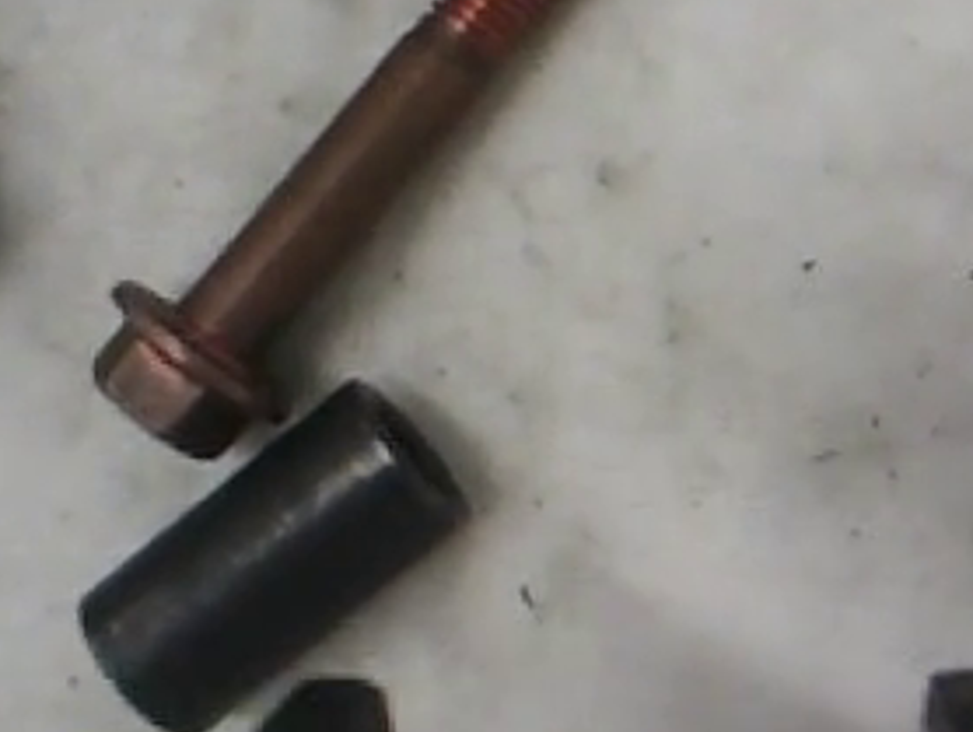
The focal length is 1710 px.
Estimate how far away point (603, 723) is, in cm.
17.3
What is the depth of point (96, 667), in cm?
17.6
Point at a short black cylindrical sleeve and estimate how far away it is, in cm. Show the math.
Pixel: (274, 558)
Edge pixels: (117, 685), (424, 436)
Apparent size = sqrt((424 - 117)^2 + (685 - 436)^2) = 395 px
Actual size: about 3.7 cm
Depth = focal length * actual size / apparent size = 1710 * 3.7 / 395 = 16.0 cm
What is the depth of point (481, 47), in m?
0.167
